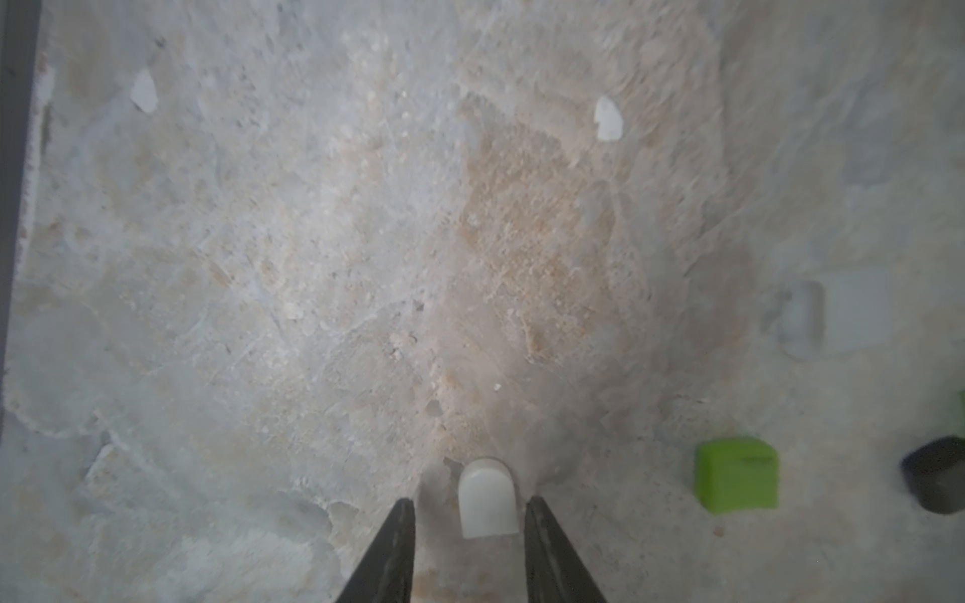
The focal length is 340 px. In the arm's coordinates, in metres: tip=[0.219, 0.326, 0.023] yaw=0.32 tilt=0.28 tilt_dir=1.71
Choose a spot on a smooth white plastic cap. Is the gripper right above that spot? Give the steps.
Smooth white plastic cap: pixel (488, 499)
Going straight down, the gripper lands at: (469, 496)
Gap right in the image ≈ 0.006 m
Gap up in the image ≈ -0.001 m
Image right, in the arm's axes = (cos(yaw), sin(yaw)) = (cos(0.32), sin(0.32)) = (0.949, 0.315)
Image up, in the arm's axes = (-sin(yaw), cos(yaw)) = (-0.315, 0.949)
Move = gap right × image right + gap up × image up = 0.006 × (0.949, 0.315) + (-0.001) × (-0.315, 0.949) = (0.006, 0.001) m
Target = tip + move = (0.219, 0.326) + (0.006, 0.001) = (0.225, 0.327) m
Distance to move = √(0.006² + 0.001²) = 0.006 m
Lined up (within 0.02 m)? 0.006 < 0.02, so yes
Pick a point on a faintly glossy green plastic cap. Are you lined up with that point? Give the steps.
Faintly glossy green plastic cap: pixel (736, 474)
Going straight down, the gripper lands at: (469, 496)
Gap right in the image ≈ 0.075 m
Gap up in the image ≈ 0.011 m
Image right, in the arm's axes = (cos(yaw), sin(yaw)) = (cos(0.32), sin(0.32)) = (0.949, 0.315)
Image up, in the arm's axes = (-sin(yaw), cos(yaw)) = (-0.315, 0.949)
Move = gap right × image right + gap up × image up = 0.075 × (0.949, 0.315) + 0.011 × (-0.315, 0.949) = (0.068, 0.034) m
Target = tip + move = (0.219, 0.326) + (0.068, 0.034) = (0.287, 0.360) m
Distance to move = √(0.068² + 0.034²) = 0.076 m
Lined up (within 0.02 m)? 0.076 ≥ 0.02, so no
